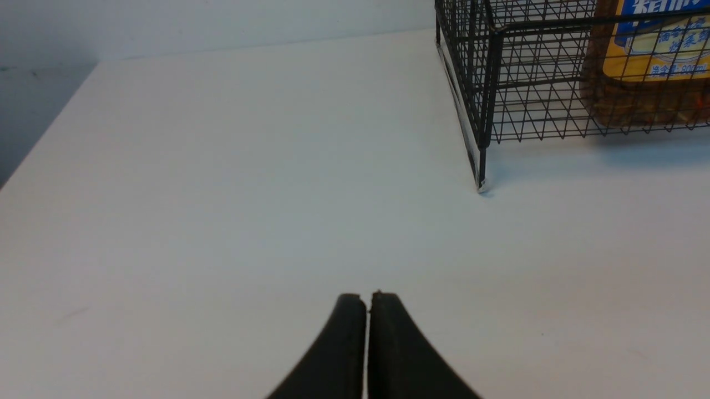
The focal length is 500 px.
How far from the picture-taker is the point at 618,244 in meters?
0.310

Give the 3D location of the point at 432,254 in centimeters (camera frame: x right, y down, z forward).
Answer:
(4.7, 3.1, 31.5)

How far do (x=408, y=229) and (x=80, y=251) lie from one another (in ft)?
0.730

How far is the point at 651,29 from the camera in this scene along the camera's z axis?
0.996ft

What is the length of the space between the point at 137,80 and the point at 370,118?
10.38 inches

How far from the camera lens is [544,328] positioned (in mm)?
270

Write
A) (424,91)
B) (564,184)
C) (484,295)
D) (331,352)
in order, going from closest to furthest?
(331,352) → (484,295) → (564,184) → (424,91)

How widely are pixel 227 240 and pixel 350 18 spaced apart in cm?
32.4

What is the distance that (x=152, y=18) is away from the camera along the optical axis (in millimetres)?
541

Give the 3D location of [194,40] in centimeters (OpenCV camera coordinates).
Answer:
(-18.0, -18.4, 55.9)

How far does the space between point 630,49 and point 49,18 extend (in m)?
0.556

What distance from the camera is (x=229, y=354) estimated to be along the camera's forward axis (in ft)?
0.891

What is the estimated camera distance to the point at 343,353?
0.086 metres

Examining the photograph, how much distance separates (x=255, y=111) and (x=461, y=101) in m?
0.186

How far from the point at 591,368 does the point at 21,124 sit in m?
0.667

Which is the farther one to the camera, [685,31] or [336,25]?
[336,25]

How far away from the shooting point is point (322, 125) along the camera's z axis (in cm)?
43.7

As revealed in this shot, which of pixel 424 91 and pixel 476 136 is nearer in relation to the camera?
pixel 476 136

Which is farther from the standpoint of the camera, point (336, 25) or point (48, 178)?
point (336, 25)

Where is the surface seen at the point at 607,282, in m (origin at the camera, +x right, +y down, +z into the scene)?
(0.144, 0.044, 0.289)

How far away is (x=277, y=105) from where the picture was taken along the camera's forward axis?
0.468 m

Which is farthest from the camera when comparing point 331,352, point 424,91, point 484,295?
point 424,91

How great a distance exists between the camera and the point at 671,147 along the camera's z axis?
378 millimetres
